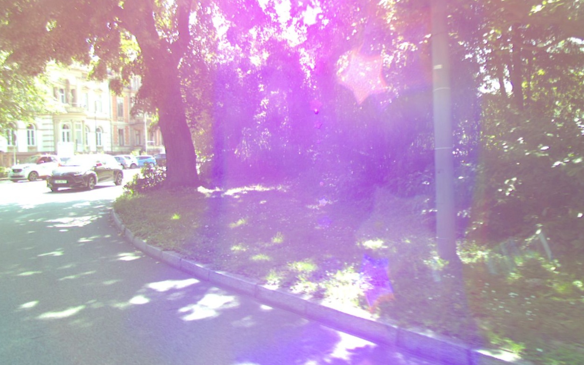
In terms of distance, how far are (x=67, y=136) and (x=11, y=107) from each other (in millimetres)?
27594

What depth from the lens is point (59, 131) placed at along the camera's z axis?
181 feet

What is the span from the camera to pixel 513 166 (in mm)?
7751

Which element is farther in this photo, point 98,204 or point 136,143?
point 136,143

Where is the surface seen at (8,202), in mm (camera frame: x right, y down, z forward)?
(-9671, 635, 16592)

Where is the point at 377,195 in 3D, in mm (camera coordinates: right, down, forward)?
(1764, 256, 9551)

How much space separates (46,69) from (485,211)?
17802 mm

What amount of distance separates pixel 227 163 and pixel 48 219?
808 cm

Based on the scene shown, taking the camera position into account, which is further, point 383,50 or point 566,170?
point 383,50

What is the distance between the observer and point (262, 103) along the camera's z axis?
1668 centimetres

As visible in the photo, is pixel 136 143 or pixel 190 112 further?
pixel 136 143

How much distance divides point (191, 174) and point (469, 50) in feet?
29.0

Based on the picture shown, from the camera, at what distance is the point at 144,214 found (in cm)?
1026

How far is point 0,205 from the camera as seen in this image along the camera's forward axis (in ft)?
51.5

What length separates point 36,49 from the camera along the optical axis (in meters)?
15.9

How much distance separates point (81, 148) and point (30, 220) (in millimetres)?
48699

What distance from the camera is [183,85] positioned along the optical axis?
13678mm

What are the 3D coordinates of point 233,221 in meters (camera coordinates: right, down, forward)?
(-1.13, 0.72, 9.19)

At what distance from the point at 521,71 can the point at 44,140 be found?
5472cm

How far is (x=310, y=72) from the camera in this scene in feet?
47.1

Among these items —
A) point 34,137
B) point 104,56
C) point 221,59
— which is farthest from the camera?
point 34,137

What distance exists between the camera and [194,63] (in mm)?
14506

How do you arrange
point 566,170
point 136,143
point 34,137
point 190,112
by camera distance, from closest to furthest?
point 566,170 → point 190,112 → point 34,137 → point 136,143
